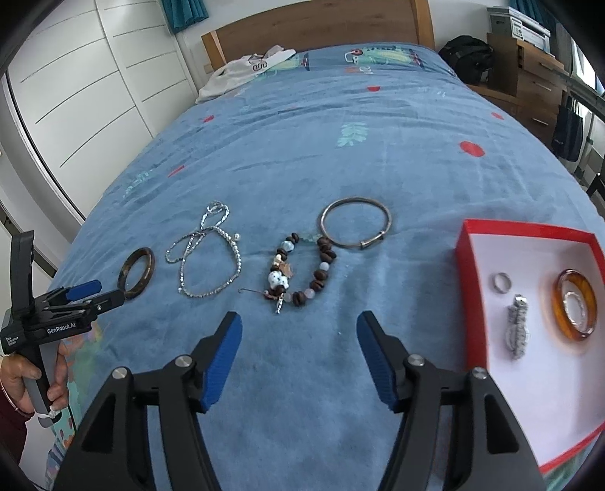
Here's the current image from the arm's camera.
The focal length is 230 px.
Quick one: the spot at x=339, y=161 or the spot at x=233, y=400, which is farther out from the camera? The spot at x=339, y=161.
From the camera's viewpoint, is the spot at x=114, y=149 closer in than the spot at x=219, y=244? No.
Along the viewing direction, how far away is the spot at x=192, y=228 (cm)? 27.5 cm.
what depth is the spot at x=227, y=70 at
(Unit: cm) 100.8 cm.
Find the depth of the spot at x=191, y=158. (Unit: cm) 43.6 cm.
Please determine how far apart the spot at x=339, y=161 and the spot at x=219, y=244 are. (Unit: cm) 18.8 cm.
